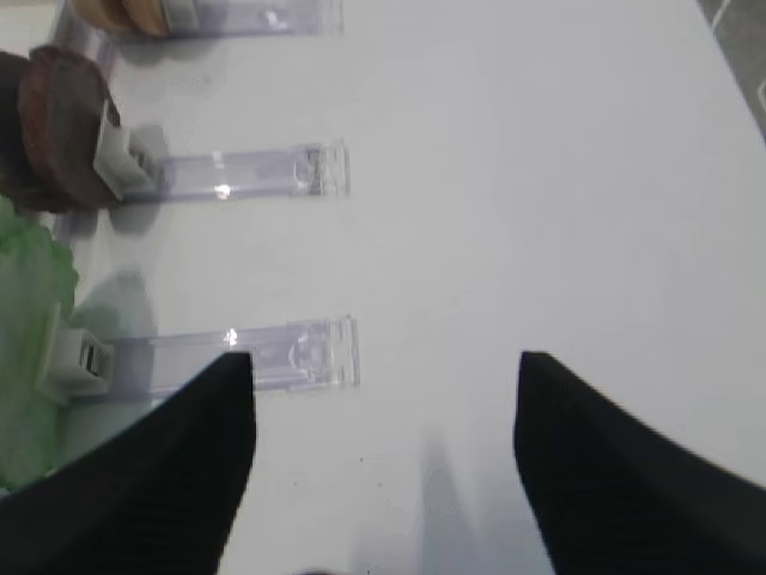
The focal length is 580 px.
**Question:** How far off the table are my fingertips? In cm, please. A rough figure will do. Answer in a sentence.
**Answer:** The fingertips are 18 cm off the table.

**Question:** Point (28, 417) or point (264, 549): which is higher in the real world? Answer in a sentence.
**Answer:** The one that's higher is point (28, 417).

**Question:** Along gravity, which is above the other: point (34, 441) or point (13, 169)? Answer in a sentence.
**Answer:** The one that's higher is point (13, 169).

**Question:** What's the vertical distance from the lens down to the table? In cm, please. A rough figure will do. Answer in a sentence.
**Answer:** The lens's height over the table is 30 cm.

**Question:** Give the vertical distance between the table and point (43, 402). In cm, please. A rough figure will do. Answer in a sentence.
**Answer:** Point (43, 402) is 3 cm above the table.

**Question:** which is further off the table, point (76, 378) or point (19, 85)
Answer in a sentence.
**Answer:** The one that's higher is point (19, 85).

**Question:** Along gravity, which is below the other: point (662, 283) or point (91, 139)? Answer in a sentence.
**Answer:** The one that's lower is point (662, 283).

